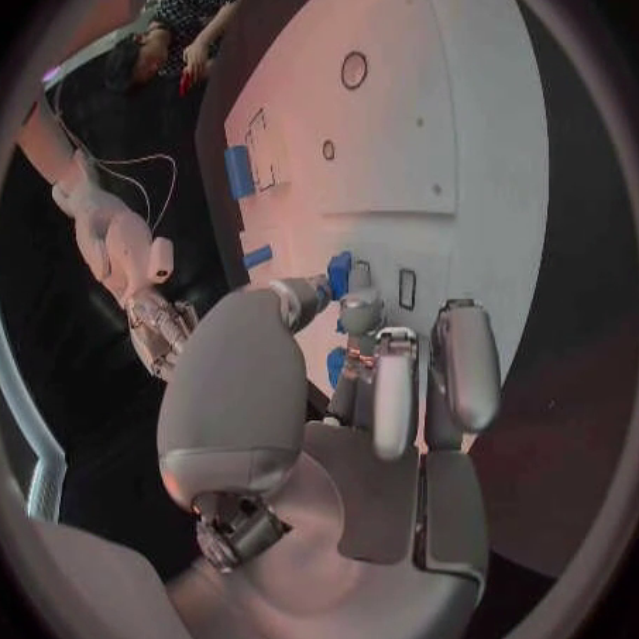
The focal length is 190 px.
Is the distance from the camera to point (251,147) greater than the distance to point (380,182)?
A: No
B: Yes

B

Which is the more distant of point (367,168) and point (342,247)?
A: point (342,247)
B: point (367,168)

A

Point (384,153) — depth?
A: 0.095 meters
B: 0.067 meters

A

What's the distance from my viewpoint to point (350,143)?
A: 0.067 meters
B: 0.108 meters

B

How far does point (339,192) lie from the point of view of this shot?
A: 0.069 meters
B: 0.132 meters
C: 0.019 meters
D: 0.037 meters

B

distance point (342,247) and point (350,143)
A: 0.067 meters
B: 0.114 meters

A

